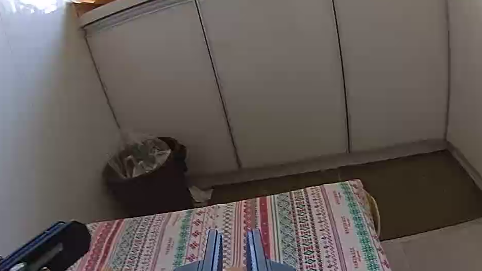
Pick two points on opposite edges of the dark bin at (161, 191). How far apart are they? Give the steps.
True size: about 25.7 cm
Opposite edges: (105, 183), (186, 171)
Size in pixels = sqrt((186 - 105)^2 + (183 - 171)^2) = 82 px
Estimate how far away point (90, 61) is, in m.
0.929
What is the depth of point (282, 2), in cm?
82.0
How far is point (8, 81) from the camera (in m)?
0.578
